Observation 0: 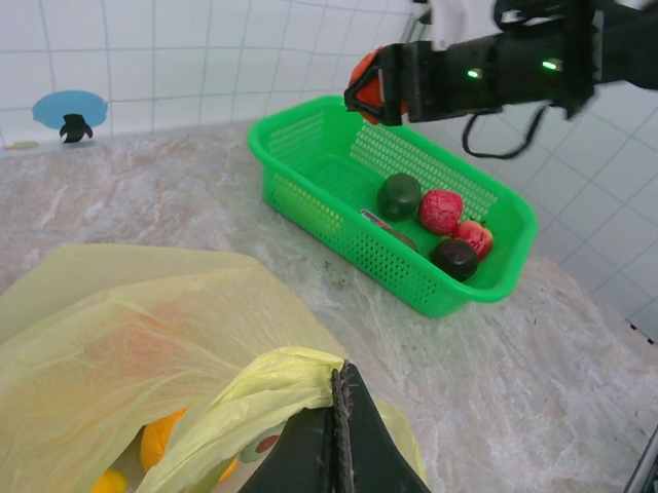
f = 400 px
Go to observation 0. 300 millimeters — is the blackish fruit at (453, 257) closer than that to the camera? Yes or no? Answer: No.
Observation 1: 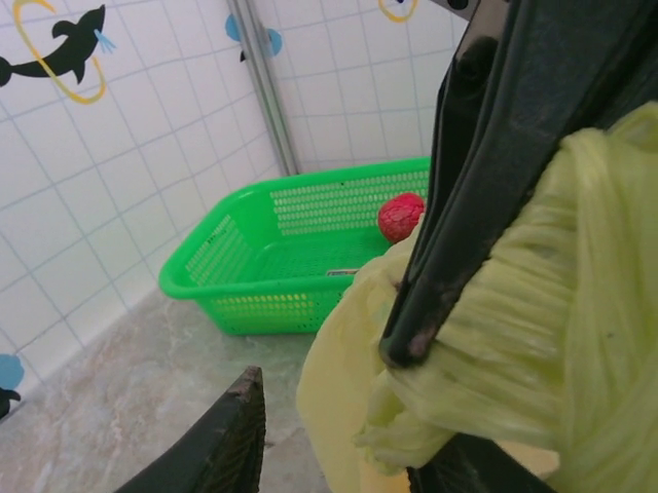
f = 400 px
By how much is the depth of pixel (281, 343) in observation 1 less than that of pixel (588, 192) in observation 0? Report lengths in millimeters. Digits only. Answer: 235
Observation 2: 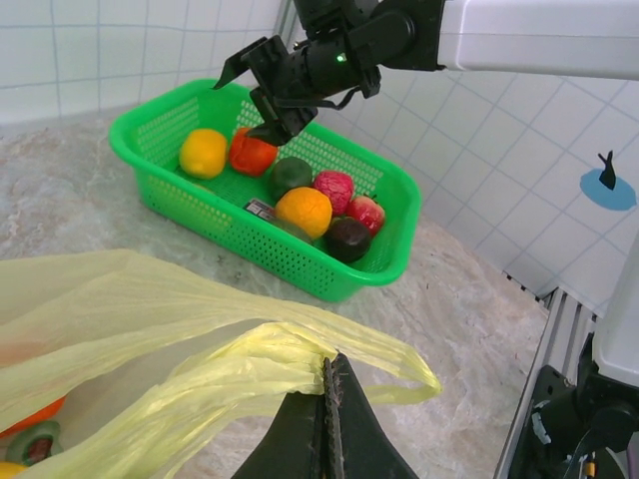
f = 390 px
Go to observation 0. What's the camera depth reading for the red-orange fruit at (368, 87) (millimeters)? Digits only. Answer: 390
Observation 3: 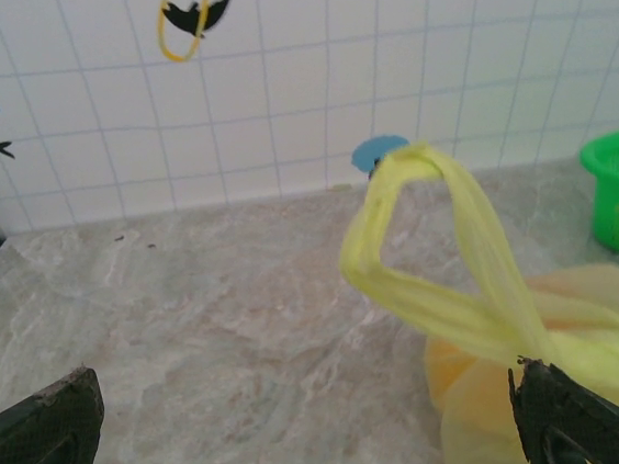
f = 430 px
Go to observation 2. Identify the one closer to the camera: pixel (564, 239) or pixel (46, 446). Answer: pixel (46, 446)
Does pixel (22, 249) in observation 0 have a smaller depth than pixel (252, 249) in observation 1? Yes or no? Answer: Yes.
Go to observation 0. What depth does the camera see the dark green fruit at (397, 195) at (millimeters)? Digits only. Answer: 585
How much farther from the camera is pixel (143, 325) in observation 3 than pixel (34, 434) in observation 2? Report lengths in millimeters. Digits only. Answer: 118
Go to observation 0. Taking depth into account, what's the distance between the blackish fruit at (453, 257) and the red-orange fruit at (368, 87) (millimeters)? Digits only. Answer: 246
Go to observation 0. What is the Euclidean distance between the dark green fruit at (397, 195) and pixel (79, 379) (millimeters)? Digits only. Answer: 448
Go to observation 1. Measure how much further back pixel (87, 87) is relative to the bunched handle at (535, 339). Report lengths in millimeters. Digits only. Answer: 487
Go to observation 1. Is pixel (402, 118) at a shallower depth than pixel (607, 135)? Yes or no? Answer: No.
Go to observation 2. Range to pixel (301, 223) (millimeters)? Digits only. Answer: 498
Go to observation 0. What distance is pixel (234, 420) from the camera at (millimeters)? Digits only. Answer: 85
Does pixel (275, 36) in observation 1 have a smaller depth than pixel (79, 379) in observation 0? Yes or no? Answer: No.
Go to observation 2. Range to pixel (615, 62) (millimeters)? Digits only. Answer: 264
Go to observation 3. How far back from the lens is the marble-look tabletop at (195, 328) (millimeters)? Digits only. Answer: 410
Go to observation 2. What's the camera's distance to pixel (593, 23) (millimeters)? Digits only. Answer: 260
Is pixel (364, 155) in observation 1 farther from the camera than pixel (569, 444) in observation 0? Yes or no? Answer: Yes.
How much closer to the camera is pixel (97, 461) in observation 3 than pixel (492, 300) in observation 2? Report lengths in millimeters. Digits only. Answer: 312
